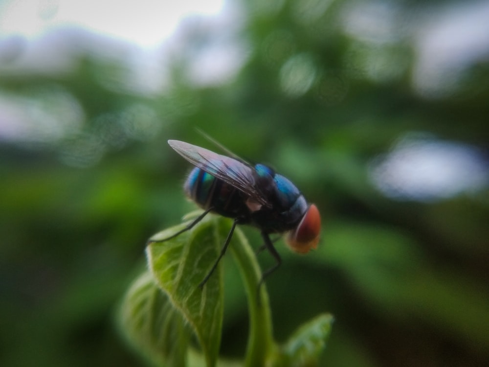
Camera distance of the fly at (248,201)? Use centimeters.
4 centimeters, roughly.
